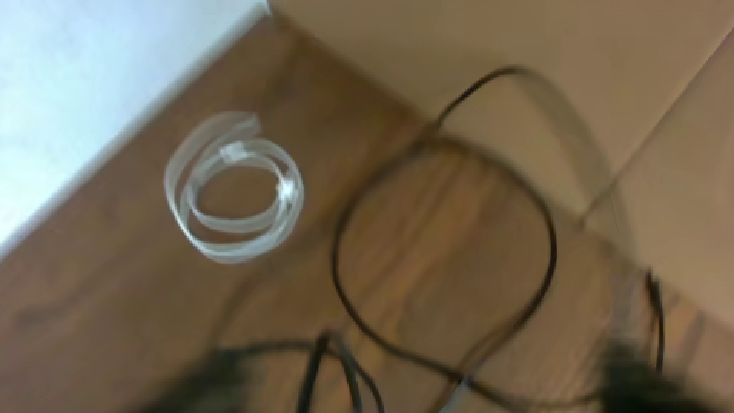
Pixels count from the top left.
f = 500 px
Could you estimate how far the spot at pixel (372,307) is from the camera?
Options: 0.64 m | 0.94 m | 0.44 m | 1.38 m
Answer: 0.44 m
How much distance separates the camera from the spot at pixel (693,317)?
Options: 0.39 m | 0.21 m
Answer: 0.39 m
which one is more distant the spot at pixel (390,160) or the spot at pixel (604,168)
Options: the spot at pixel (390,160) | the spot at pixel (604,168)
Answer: the spot at pixel (390,160)
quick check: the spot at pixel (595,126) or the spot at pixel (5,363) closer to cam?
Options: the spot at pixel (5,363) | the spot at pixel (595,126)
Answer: the spot at pixel (595,126)
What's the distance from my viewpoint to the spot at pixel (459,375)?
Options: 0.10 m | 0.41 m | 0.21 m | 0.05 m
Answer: 0.41 m
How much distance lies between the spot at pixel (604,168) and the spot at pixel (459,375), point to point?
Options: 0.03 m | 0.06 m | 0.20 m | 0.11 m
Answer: 0.20 m
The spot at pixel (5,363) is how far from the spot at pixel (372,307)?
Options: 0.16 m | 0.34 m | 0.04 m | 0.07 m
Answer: 0.34 m
